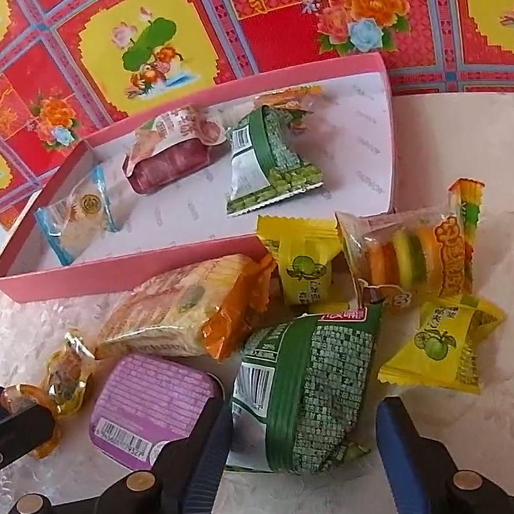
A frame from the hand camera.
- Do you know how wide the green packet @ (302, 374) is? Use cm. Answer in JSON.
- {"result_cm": 4.0}
